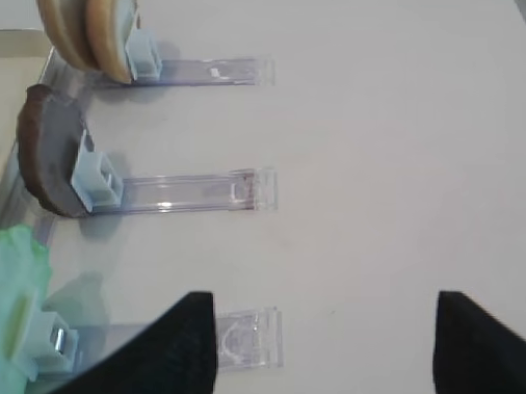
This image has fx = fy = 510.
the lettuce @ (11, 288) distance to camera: 28.2 cm
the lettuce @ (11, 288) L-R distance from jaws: Left: 17.2 cm
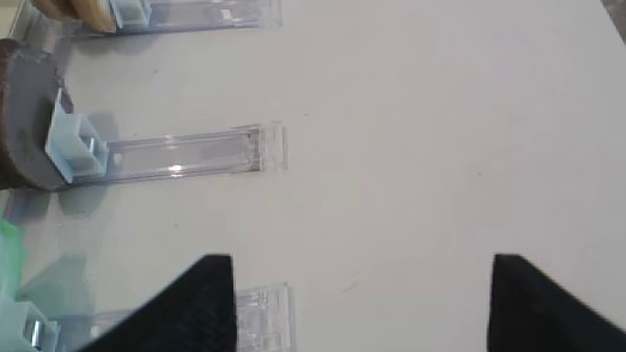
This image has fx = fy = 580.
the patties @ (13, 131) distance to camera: 32.0 cm
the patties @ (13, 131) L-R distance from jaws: Left: 18.8 cm
